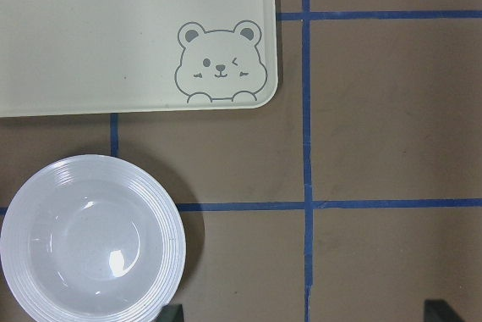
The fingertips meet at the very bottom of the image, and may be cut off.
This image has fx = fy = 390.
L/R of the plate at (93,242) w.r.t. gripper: left
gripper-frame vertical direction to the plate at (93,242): down
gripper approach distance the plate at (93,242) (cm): 33
